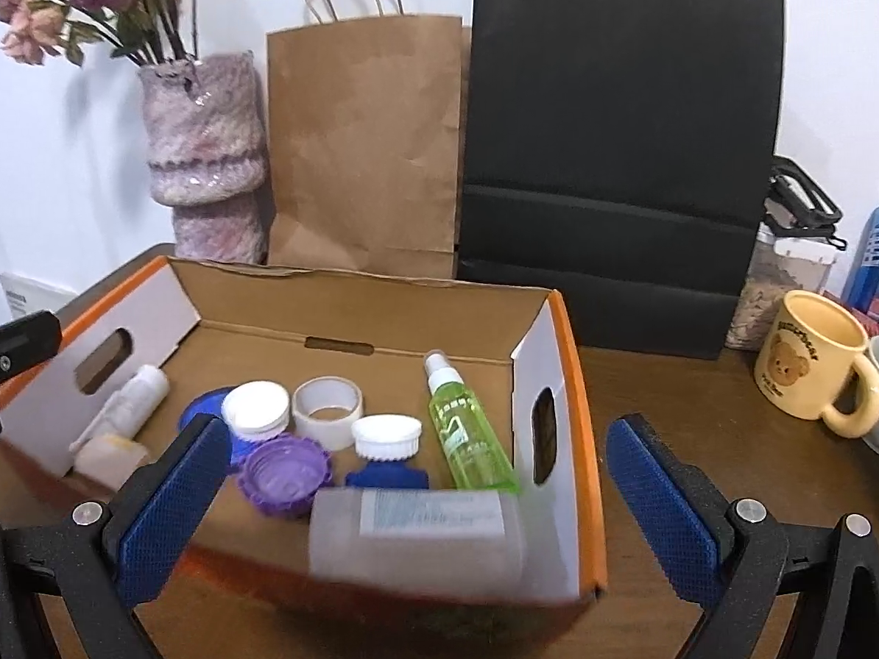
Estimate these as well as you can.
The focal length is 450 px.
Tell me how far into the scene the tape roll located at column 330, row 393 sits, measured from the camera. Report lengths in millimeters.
approximately 282 millimeters
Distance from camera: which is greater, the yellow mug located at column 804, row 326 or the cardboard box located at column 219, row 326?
the cardboard box
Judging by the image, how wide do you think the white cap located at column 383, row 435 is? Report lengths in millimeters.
approximately 37 millimeters
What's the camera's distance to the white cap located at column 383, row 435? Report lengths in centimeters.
approximately 24.4 centimeters
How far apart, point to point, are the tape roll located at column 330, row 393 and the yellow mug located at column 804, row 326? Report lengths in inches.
approximately 14.0 inches
